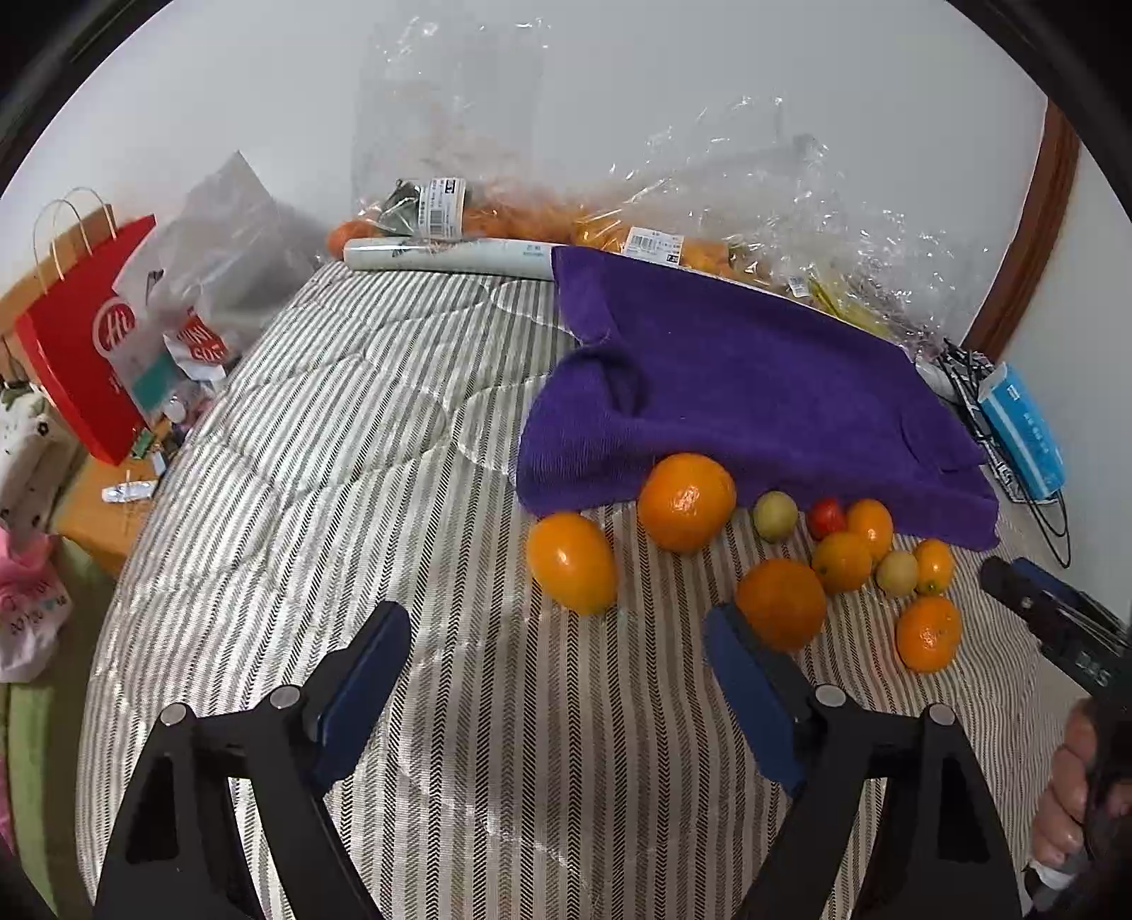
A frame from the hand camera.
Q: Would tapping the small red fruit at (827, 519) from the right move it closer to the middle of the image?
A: yes
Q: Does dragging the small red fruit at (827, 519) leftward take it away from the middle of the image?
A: no
